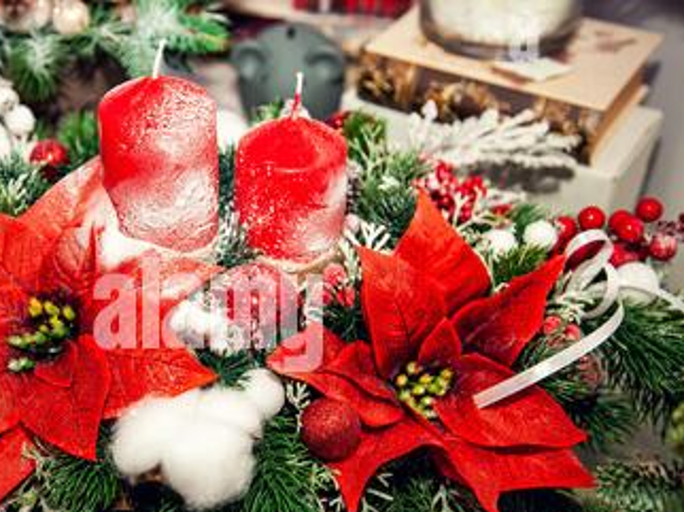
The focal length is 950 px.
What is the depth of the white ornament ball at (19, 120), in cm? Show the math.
Edge pixels: (19, 104), (19, 137)
True size ≈ 3.2 cm
Size in pixels = 137 - 104 = 33 px
Distance from the camera = focal length * true size / size in pixels = 950 * 3.2 / 33 = 92.1 cm
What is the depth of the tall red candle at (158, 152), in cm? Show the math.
Edge pixels: (161, 75), (163, 248)
True size ≈ 13.0 cm
Size in pixels = sqrt((163 - 161)^2 + (248 - 75)^2) = 173 px
Distance from the camera = focal length * true size / size in pixels = 950 * 13.0 / 173 = 71.4 cm
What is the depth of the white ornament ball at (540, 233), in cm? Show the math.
Edge pixels: (522, 236), (558, 236)
True size ≈ 3.1 cm
Size in pixels = 558 - 522 = 36 px
Distance from the camera = focal length * true size / size in pixels = 950 * 3.1 / 36 = 81.8 cm
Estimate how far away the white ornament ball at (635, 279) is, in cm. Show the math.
Edge pixels: (616, 282), (660, 282)
True size ≈ 3.6 cm
Size in pixels = 660 - 616 = 44 px
Distance from the camera = focal length * true size / size in pixels = 950 * 3.6 / 44 = 77.7 cm
